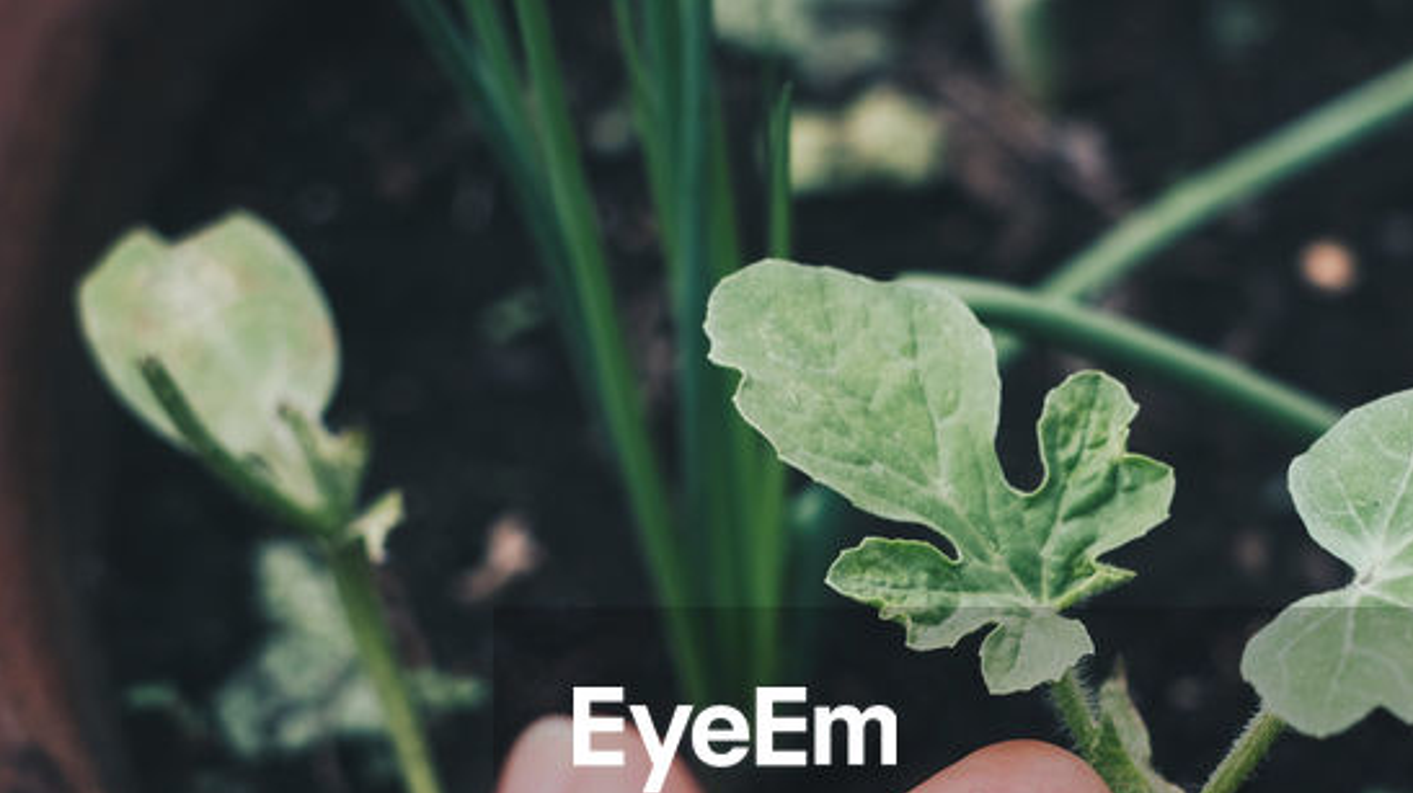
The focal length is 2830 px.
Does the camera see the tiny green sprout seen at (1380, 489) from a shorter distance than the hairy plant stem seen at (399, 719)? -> Yes.
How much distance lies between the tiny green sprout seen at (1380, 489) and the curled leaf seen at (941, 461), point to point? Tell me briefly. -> Close to 1.6 inches.
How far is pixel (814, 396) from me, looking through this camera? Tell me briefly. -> 10.3 inches or so.
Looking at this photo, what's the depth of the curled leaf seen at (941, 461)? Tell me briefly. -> It's about 10.4 inches away.
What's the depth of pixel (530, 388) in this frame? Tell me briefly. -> Pixel (530, 388) sits about 15.6 inches away.
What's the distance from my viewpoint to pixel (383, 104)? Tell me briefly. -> Close to 16.5 inches.
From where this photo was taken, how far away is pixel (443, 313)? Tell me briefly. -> The depth is 15.8 inches.
